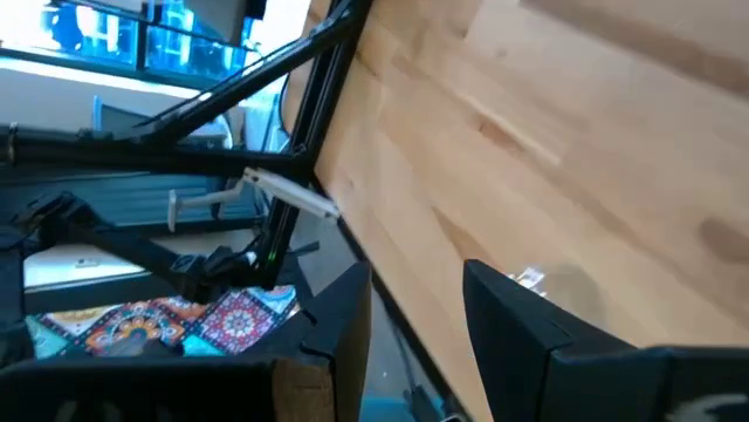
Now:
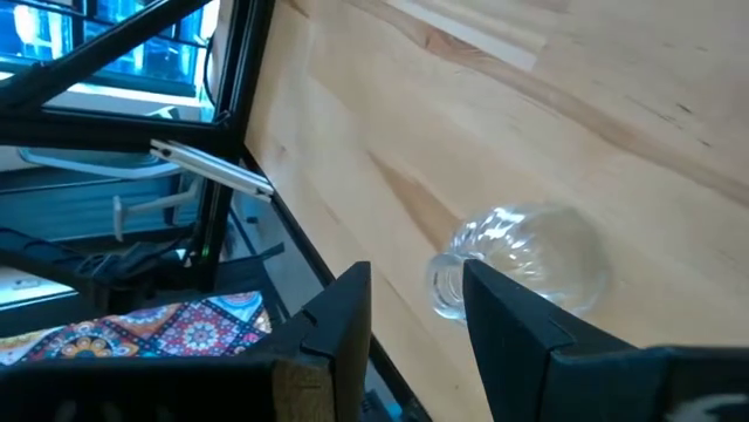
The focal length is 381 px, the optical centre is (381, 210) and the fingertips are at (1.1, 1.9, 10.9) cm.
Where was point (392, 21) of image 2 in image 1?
[454, 105]
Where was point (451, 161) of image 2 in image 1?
[495, 221]
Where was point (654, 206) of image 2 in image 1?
[634, 276]
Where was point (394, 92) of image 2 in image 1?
[452, 159]
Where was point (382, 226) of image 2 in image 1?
[434, 258]
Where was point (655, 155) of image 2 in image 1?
[635, 241]
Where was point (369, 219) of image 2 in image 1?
[423, 251]
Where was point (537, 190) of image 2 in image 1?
[556, 252]
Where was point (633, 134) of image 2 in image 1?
[621, 224]
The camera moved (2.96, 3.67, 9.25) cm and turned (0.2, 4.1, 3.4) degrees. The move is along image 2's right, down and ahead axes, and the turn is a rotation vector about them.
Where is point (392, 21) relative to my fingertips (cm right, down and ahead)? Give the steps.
In image 1: (454, 105)
Lens distortion: small
Without the rotation = (454, 105) rotated by (-0.2, -4.1, -3.4) degrees = (420, 104)
Shift in y = 104 − 21 = 83 px
Pixels from centre = 104 − 210 = -106 px
Depth = (focal length × move down − pixels from centre × move ahead) ÷ shift = (381 × 3.67 − (-106) × 9.25) ÷ 83 = (1398.27 − (-980.5)) ÷ 83 = 2378.77 ÷ 83 = 28.7 cm
Right of the camera = (x − centre x) × depth ÷ focal length = (392 − 381) × 28.7 ÷ 381 = 0.8 cm
Down from the camera = (y − centre y) × depth ÷ focal length = (21 − 210) × 28.7 ÷ 381 = -14.2 cm
Offset = (right, down, depth) − fingertips = (0.8, -14.2, 28.7) − (1.1, 1.9, 10.9) = (-0.3, -16.1, 17.8) cm
Between the fingers? no
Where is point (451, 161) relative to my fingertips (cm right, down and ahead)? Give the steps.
In image 1: (495, 221)
Lens distortion: small
Without the rotation = (495, 221) rotated by (-0.2, -4.1, -3.4) degrees = (466, 216)
Shift in y = 216 − 161 = 55 px
Pixels from centre = 216 − 210 = 6 px
Depth = (focal length × move down − pixels from centre × move ahead) ÷ shift = (381 × 3.67 − 6 × 9.25) ÷ 55 = (1398.27 − 55.5) ÷ 55 = 1342.77 ÷ 55 = 24.4 cm
Right of the camera = (x − centre x) × depth ÷ focal length = (451 − 381) × 24.4 ÷ 381 = 4.5 cm
Down from the camera = (y − centre y) × depth ÷ focal length = (161 − 210) × 24.4 ÷ 381 = -3.1 cm
Offset = (right, down, depth) − fingertips = (4.5, -3.1, 24.4) − (1.1, 1.9, 10.9) = (3.4, -5.0, 13.5) cm
Between the fingers? no
